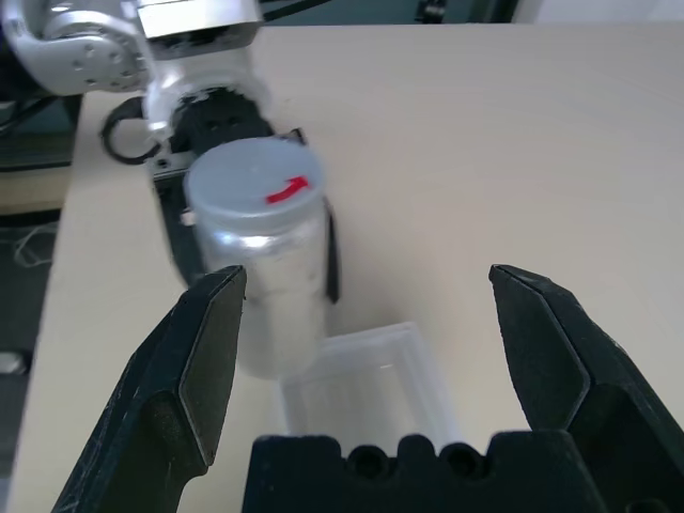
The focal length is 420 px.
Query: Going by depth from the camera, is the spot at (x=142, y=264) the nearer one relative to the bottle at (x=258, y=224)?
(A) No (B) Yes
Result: A
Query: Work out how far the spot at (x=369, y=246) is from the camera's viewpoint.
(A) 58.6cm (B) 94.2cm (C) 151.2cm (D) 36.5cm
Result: D
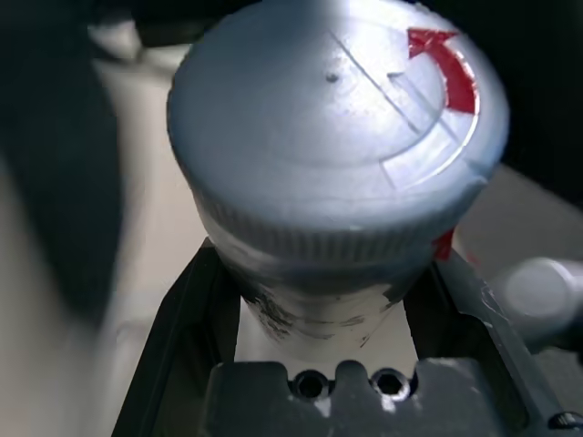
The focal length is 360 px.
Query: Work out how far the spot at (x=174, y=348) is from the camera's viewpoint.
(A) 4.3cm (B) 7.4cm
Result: B
